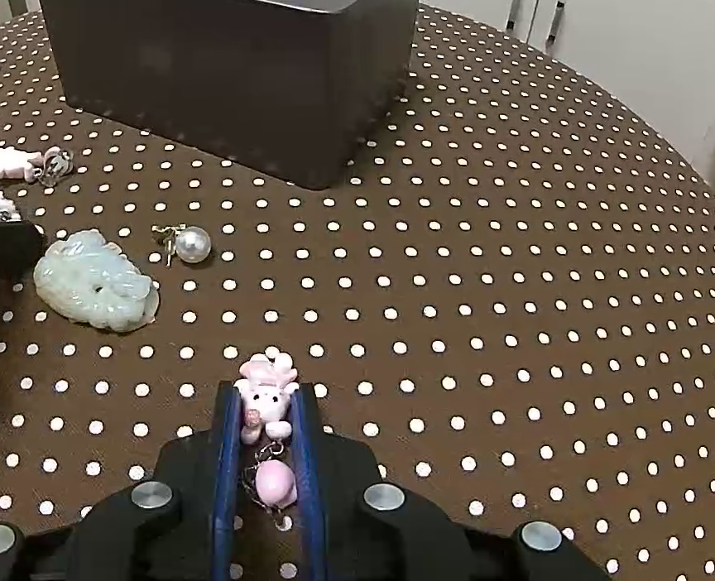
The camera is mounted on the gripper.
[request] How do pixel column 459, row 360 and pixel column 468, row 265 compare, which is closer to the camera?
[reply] Pixel column 459, row 360.
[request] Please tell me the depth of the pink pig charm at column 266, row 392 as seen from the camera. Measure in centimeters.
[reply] 12.4 cm.
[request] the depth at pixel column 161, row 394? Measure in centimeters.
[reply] 12.4 cm.
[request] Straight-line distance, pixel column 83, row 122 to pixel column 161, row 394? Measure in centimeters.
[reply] 14.0 cm.
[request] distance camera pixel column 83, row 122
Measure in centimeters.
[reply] 19.2 cm.
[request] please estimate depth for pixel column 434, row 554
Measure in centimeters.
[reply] 6.7 cm.
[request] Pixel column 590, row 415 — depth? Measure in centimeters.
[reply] 13.6 cm.
